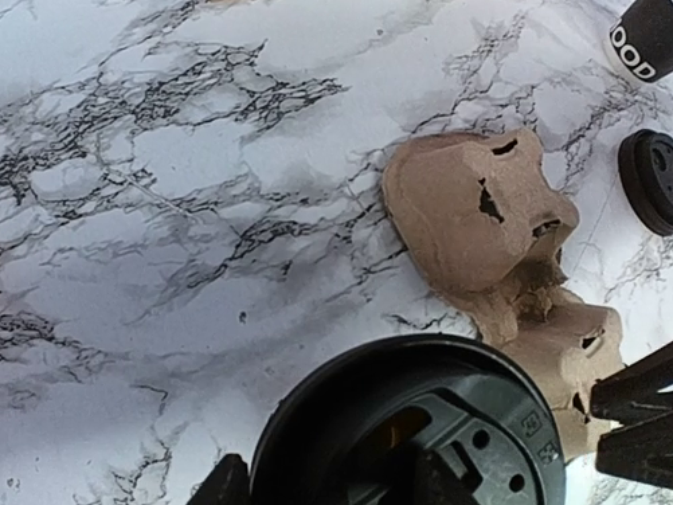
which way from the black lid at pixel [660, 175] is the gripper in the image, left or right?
left
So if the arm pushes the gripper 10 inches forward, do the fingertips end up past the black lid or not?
yes
